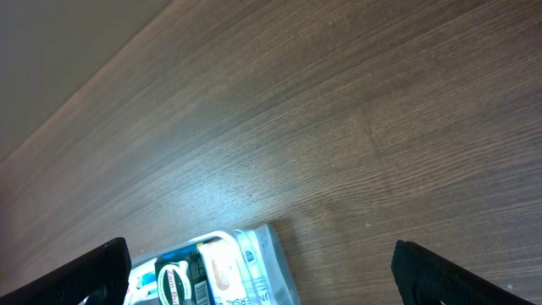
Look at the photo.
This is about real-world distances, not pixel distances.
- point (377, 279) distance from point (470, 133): 16.5cm.
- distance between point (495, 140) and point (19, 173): 86.1cm.
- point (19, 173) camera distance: 62.2cm.
